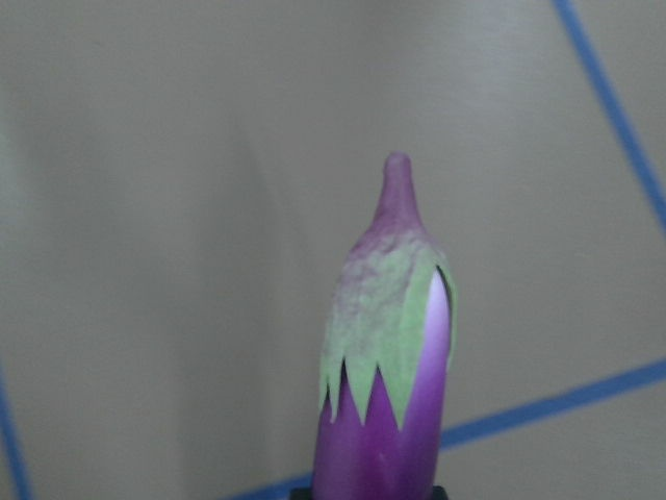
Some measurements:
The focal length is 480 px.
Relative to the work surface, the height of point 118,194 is 0.000 meters.
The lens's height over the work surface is 0.275 meters.
